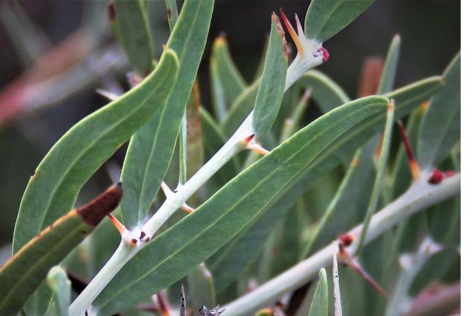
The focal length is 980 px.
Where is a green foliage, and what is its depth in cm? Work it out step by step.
Pixel: (234, 205)
Opposite edges: (99, 313), (381, 97)
Size in the image = √((381 − 99)² + (313 − 97)²) = 355 px
Actual size ≈ 5.0 cm
Depth = focal length × actual size ÷ size in the image = 980 × 5.0 ÷ 355 = 13.8 cm
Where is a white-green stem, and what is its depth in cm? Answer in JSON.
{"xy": [312, 263], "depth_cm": 17.3}
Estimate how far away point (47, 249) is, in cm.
12.6
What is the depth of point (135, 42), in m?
0.175
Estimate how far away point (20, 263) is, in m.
0.128
